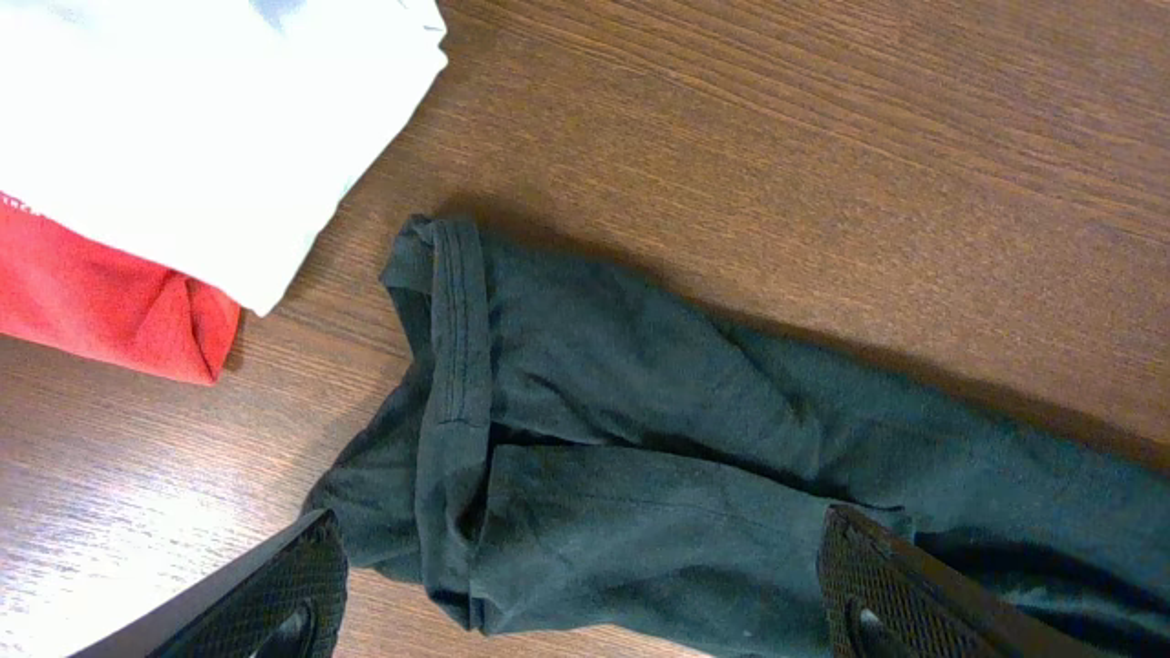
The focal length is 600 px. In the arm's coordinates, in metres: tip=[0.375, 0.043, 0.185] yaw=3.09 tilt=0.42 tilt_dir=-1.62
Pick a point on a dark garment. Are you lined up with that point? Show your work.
Dark garment: pixel (598, 465)
Spot straight below the gripper: (583, 389)
Offset right in the image ≈ 0.007 m
Offset up in the image ≈ -0.034 m
Image right, in the arm's axes = (cos(yaw), sin(yaw)) = (cos(3.09), sin(3.09)) = (-0.999, 0.052)
Image up, in the arm's axes = (-sin(yaw), cos(yaw)) = (-0.052, -0.999)
Move = offset right × image right + offset up × image up = 0.007 × (-0.999, 0.052) + (-0.034) × (-0.052, -0.999) = (-0.005, 0.034) m
New position = tip + move = (0.375, 0.043) + (-0.005, 0.034) = (0.370, 0.077) m
Distance to move = √((-0.005)² + 0.034²) = 0.034 m
Lined up (within 0.02 m)? 0.034 ≥ 0.02, so no
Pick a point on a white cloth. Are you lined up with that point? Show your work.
White cloth: pixel (202, 116)
Spot straight below the gripper: (583, 389)
Offset right in the image ≈ -0.144 m
Offset up in the image ≈ 0.107 m
Image right, in the arm's axes = (cos(yaw), sin(yaw)) = (cos(3.09), sin(3.09)) = (-0.999, 0.052)
Image up, in the arm's axes = (-sin(yaw), cos(yaw)) = (-0.052, -0.999)
Move = offset right × image right + offset up × image up = -0.144 × (-0.999, 0.052) + 0.107 × (-0.052, -0.999) = (0.138, -0.114) m
New position = tip + move = (0.375, 0.043) + (0.138, -0.114) = (0.513, -0.071) m
Distance to move = √(0.138² + (-0.114)²) = 0.179 m
Lined up (within 0.02 m)? 0.179 ≥ 0.02, so no
